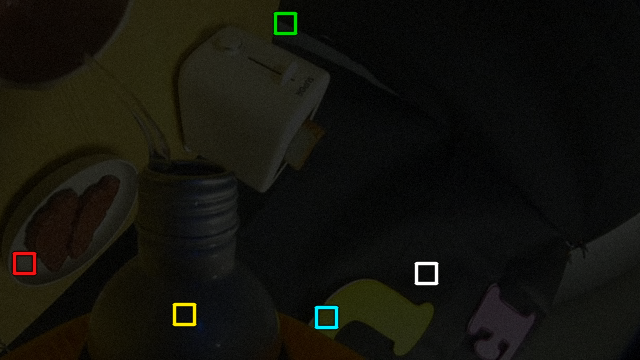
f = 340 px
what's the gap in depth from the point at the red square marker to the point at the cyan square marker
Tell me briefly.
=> Approximately 0.440 meters.
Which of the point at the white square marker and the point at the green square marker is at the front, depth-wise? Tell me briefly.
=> The nearer one is the point at the white square marker.
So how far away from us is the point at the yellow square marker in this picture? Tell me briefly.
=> Approximately 0.082 meters.
